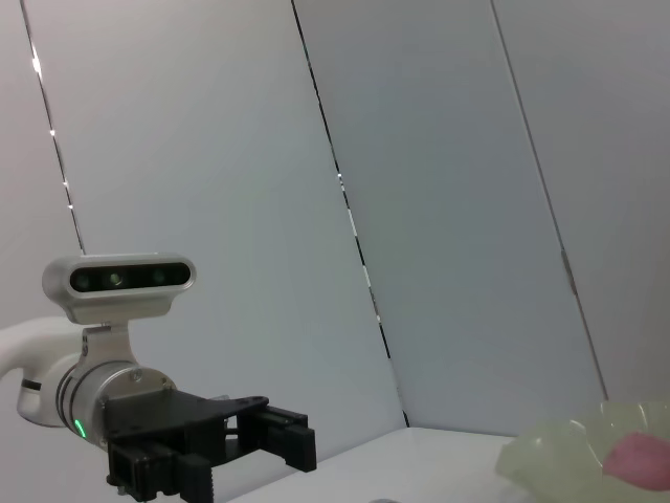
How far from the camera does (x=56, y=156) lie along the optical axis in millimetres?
848

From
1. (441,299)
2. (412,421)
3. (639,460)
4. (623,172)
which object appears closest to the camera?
(639,460)

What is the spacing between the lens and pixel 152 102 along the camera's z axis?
3.014ft

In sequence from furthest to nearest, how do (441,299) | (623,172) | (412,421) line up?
(412,421) > (441,299) > (623,172)

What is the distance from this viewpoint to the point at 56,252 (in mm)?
827

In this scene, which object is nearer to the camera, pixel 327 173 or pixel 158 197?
pixel 158 197

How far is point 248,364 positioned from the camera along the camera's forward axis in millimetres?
916

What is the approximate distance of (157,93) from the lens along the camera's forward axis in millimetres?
924

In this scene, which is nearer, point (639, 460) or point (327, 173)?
point (639, 460)

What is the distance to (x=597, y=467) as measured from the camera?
0.58 meters

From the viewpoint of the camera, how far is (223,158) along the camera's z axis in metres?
0.95

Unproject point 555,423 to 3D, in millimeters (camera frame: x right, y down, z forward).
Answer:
(205, 165, 615)

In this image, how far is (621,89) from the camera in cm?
57.3

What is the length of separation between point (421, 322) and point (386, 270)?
99mm

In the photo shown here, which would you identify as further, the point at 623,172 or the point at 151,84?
the point at 151,84

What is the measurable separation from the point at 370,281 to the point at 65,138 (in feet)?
1.60

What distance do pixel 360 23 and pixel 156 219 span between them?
0.40m

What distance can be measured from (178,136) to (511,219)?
494 mm

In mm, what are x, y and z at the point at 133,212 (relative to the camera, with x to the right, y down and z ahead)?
(-288, -56, 882)

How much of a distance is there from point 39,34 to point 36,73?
0.191 ft

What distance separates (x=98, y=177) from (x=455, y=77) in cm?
49.1

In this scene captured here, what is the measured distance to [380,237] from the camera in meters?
0.96

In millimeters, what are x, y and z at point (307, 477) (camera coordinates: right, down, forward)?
(-47, 306, 868)
